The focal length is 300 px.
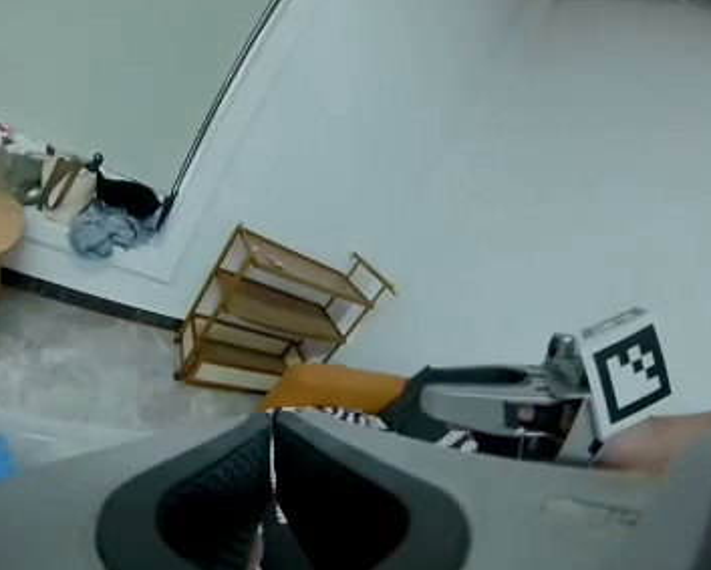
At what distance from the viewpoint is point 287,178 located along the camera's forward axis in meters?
1.233

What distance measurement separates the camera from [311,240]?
1.468 m

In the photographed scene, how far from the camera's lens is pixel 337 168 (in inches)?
52.08

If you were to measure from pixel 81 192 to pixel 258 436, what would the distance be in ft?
4.285

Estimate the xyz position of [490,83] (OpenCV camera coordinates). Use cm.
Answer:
(79.4, -108.1, 149.7)

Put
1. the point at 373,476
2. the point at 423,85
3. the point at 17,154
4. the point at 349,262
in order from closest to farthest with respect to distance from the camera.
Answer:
the point at 373,476, the point at 17,154, the point at 423,85, the point at 349,262

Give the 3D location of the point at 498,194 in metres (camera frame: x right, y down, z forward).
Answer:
(0.664, -0.401, 1.363)

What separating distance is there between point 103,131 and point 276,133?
723mm

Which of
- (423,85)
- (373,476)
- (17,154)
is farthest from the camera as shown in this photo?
(423,85)

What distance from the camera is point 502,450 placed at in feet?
0.754

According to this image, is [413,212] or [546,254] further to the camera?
[413,212]

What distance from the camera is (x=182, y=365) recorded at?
114.2cm

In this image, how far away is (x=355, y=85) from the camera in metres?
1.154

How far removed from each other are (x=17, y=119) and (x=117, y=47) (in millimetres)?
522

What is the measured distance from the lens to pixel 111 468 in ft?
0.175

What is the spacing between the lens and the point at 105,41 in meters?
0.689

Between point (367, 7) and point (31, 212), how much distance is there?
5.240ft

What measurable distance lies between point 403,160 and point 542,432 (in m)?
1.459

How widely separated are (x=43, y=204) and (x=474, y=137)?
2.020m

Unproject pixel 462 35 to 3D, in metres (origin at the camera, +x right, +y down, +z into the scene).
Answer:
(0.588, -1.198, 1.254)

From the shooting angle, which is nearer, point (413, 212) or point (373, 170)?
point (373, 170)

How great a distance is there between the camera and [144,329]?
124.6 cm

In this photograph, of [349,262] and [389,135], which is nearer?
[389,135]
